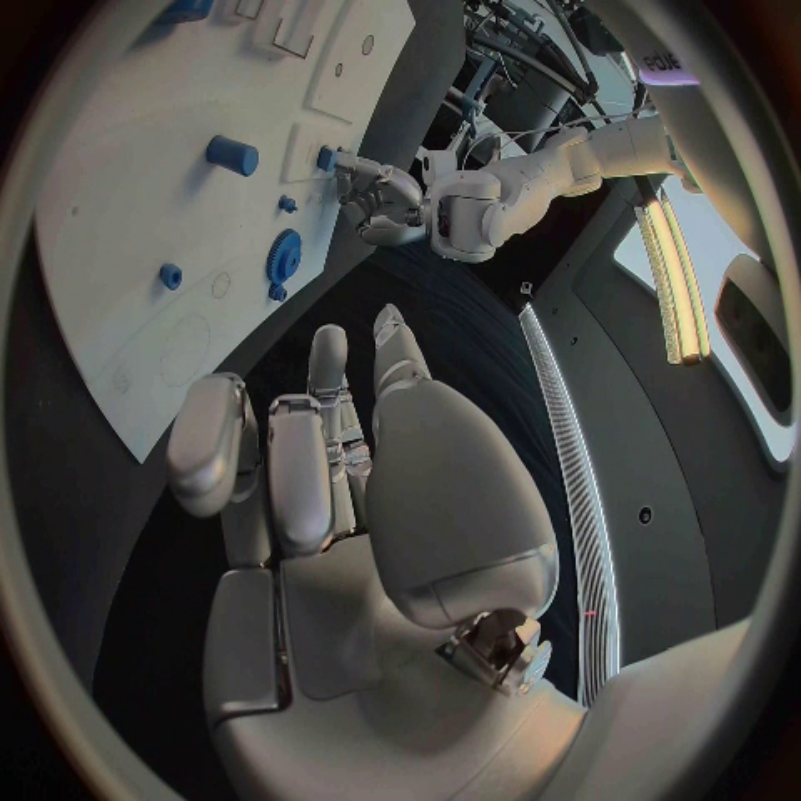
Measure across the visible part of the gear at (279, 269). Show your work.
Actual size ≈ 7.5 cm
Edge pixels: (269, 294), (295, 232)
Size in pixels = sqrt((295 - 269)^2 + (294 - 232)^2) = 67 px
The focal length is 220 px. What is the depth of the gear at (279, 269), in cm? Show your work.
Depth = focal length * actual size / size in pixels = 220 * 7.5 / 67 = 24.6 cm
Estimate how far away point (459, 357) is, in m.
1.365
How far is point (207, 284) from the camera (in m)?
0.154
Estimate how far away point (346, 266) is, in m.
0.569
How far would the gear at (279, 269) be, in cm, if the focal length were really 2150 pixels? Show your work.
Depth = focal length * actual size / size in pixels = 2150 * 7.5 / 67 = 240.7 cm
